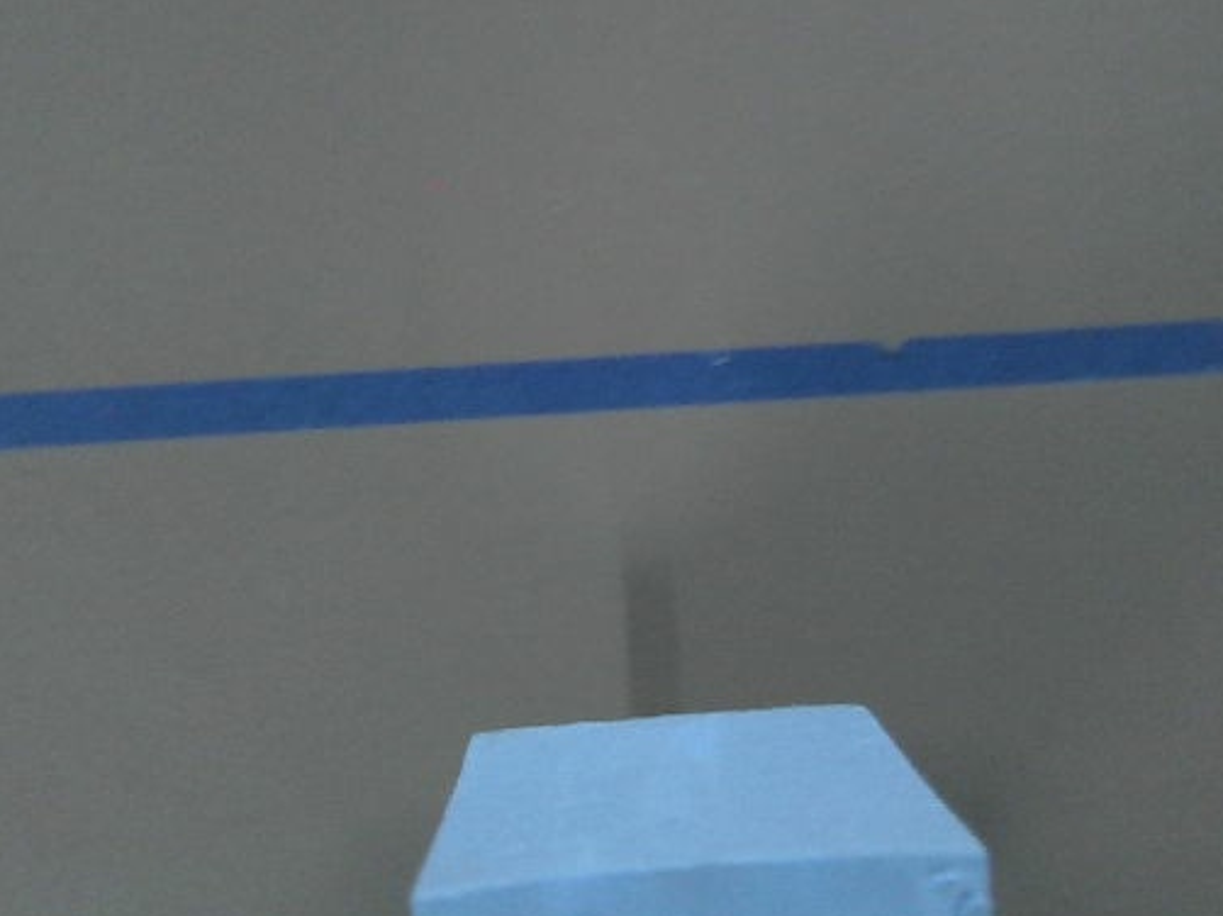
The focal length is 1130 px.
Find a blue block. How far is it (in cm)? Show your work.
Location: (766, 849)
Edges: (432, 847), (980, 847)
Size in pixels = 980 - 432 = 548 px
Actual size ≈ 5.7 cm
Distance from the camera = focal length × actual size / size in pixels = 1130 × 5.7 / 548 = 11.8 cm
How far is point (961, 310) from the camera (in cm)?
20.1
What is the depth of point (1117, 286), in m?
0.203
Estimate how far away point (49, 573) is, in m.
0.196
